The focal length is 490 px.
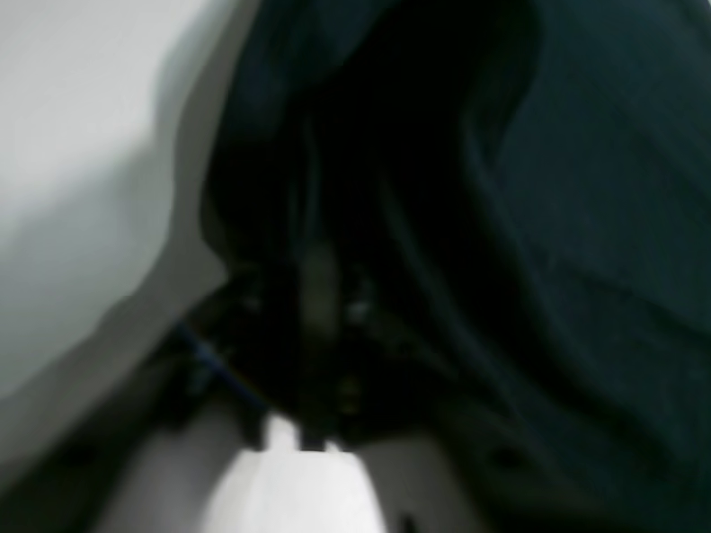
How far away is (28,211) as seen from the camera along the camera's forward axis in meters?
0.09

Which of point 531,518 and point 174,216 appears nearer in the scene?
point 531,518

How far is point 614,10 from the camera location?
0.652 ft

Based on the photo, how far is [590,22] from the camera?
0.631 feet

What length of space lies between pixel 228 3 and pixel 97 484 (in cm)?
11.3

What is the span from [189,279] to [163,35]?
0.06 meters

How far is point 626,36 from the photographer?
0.20 metres

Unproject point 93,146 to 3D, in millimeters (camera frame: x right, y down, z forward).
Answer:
(-54, -25, 96)

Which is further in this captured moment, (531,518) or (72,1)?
(72,1)

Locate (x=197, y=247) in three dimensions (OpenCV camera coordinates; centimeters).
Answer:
(-3.5, -0.4, 10.4)

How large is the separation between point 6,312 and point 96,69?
0.05 meters

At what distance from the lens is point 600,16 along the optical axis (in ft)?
0.64

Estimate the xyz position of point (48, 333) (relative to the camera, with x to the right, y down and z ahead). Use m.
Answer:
(-0.059, 0.013, 0.086)

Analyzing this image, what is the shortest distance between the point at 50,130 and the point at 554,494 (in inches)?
4.13

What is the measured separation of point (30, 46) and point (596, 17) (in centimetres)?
19.0

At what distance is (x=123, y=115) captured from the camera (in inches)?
3.96

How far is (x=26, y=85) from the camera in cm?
9.0

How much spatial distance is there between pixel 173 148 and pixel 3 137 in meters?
0.03

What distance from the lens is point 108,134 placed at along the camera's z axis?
3.86 inches

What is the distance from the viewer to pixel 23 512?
0.05 m
